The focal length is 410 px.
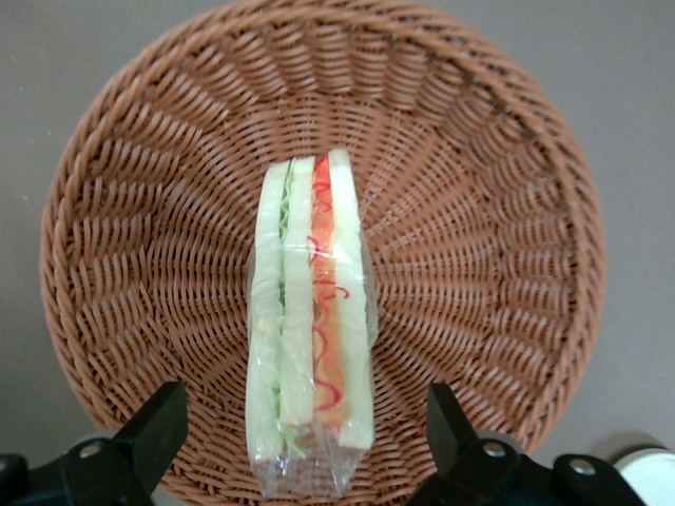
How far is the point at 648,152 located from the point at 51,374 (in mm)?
420

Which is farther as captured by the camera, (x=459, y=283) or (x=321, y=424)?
(x=459, y=283)

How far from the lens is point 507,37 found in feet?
0.803

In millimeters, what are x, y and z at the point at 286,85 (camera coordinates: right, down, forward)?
(-30, -97, 229)

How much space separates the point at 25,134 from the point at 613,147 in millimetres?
367

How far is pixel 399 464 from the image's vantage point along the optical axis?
253 mm

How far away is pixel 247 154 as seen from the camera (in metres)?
0.240

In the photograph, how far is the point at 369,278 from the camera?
196 mm

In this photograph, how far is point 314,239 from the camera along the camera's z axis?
17.7 cm

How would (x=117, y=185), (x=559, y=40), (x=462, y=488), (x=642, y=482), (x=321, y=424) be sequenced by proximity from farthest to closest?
(x=642, y=482) > (x=559, y=40) > (x=117, y=185) > (x=321, y=424) > (x=462, y=488)

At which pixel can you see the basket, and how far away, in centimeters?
[496, 191], 23.7 centimeters

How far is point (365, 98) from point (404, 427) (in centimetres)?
20.6

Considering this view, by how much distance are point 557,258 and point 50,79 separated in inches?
12.36

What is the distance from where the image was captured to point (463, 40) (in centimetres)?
19.1

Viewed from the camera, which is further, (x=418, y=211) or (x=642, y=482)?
(x=642, y=482)

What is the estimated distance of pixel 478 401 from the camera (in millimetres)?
249

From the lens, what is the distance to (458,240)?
24.7 cm

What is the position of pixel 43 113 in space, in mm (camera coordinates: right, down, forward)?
(-183, -90, 251)

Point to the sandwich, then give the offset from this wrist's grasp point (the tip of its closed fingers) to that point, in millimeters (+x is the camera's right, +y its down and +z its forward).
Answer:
(312, 317), offset (1, -29, -1)
